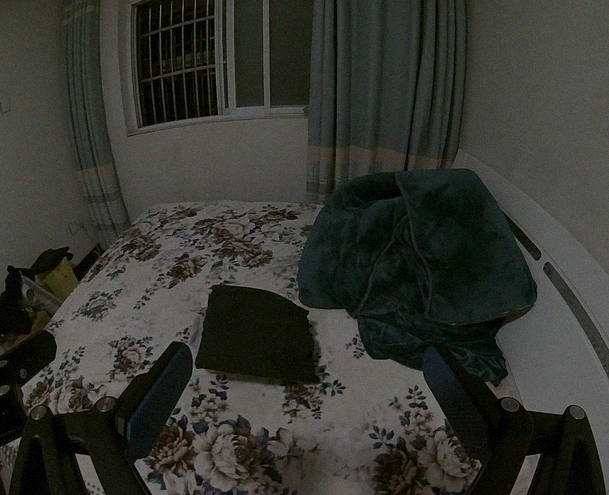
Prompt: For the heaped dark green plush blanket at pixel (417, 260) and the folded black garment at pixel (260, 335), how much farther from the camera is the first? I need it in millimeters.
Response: 157

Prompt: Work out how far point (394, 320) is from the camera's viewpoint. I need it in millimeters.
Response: 847

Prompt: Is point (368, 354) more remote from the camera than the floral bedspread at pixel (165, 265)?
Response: No

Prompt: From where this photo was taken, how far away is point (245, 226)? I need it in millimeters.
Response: 1361

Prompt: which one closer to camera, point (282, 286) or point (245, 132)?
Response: point (282, 286)

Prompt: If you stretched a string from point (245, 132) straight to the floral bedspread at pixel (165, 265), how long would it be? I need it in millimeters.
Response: 914

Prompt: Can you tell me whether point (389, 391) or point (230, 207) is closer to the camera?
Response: point (389, 391)

